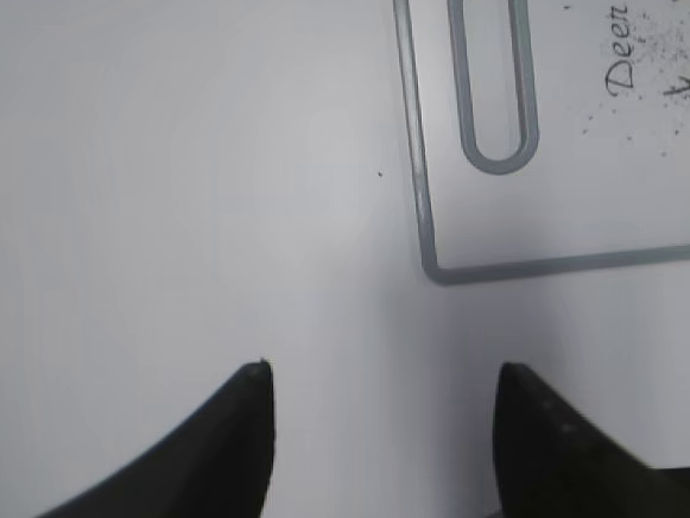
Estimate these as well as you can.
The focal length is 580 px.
Query: How far must I translate sideways so my jaws align with the cutting board @ (625, 184) in centimetres? Round it. Don't use digits.
Result: right by thirteen centimetres
Query: Shift the hand to face the handle @ (504, 166): how much over and up or down in centimetres? Round it. Don't use digits.
Result: right by seven centimetres; up by one centimetre
Query: If the gripper moves 39 centimetres in the direction it points, is it still short of the handle @ (504, 166), or not? Reply YES or NO.
Result: NO
